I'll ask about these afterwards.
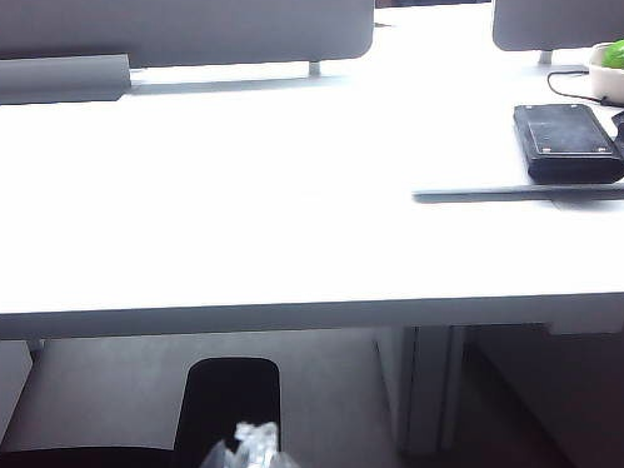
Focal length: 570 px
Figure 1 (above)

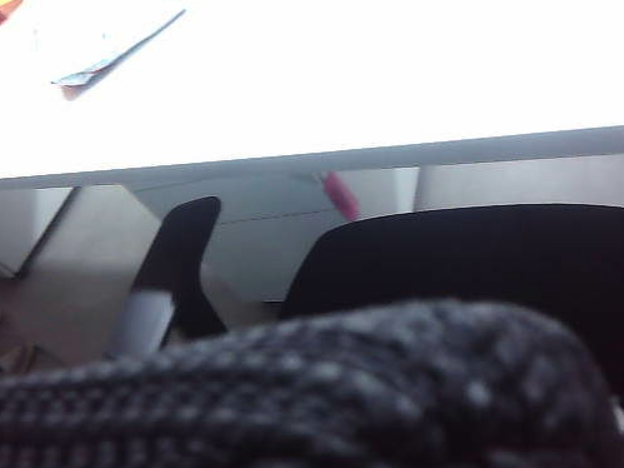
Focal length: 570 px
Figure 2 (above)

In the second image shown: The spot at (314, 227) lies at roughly one hundred eleven centimetres from the camera.
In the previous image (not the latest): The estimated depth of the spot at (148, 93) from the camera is one hundred centimetres.
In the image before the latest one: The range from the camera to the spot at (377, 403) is one hundred fifty-one centimetres.
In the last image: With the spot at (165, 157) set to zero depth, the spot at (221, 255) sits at seventy-six centimetres.
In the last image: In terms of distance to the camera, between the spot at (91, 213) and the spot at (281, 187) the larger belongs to the spot at (91, 213).
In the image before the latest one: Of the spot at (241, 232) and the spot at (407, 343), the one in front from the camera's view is the spot at (241, 232).
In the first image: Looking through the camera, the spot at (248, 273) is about forty-six centimetres away.
